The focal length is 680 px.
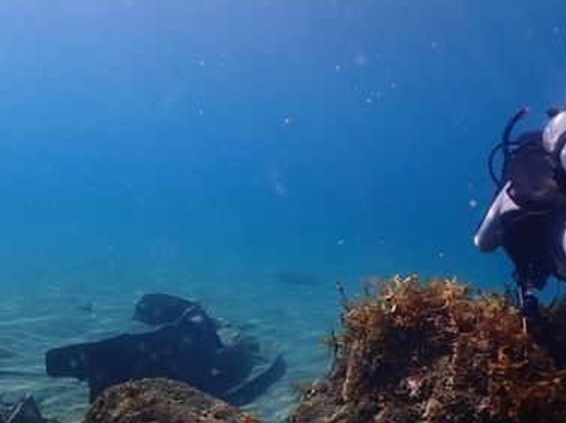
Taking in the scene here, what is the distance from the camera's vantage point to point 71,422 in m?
10.7

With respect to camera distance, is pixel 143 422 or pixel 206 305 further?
pixel 206 305

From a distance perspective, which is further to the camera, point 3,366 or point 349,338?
point 3,366

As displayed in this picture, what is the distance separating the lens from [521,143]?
703 cm

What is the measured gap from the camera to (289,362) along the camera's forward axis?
1607cm

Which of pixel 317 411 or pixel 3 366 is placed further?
pixel 3 366

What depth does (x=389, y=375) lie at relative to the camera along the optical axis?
5685 mm

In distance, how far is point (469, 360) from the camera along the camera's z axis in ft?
17.4

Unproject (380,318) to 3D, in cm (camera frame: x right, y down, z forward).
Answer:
(82, 94, 590)

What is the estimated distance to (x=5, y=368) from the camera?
1413cm

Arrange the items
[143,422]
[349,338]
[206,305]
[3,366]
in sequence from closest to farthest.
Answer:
[143,422], [349,338], [3,366], [206,305]

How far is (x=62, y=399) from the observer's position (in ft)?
38.7

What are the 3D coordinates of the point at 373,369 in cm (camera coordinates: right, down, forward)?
(76, 136, 581)

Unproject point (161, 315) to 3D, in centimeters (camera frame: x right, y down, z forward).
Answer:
(-315, 272, 1715)

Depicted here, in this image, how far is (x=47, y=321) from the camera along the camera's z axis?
65.7 ft

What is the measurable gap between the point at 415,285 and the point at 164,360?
7359mm

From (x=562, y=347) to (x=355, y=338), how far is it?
1.66 m

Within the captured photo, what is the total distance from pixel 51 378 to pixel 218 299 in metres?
16.3

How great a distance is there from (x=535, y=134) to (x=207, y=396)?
4046mm

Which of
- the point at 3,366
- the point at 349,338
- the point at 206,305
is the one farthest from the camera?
the point at 206,305

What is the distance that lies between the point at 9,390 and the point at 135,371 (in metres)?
2.68

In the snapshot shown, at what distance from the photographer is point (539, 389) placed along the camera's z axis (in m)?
4.94

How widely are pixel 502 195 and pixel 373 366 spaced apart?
7.13 ft
